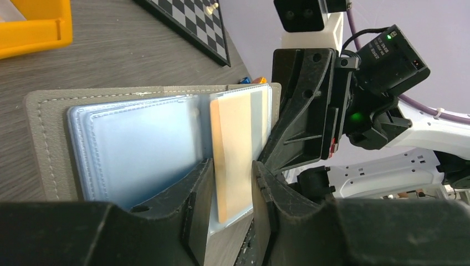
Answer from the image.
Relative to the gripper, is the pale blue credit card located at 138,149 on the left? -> yes
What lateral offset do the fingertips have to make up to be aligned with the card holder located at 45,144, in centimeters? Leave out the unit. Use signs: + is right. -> -6.7
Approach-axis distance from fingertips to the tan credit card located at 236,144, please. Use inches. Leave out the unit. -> 0.6
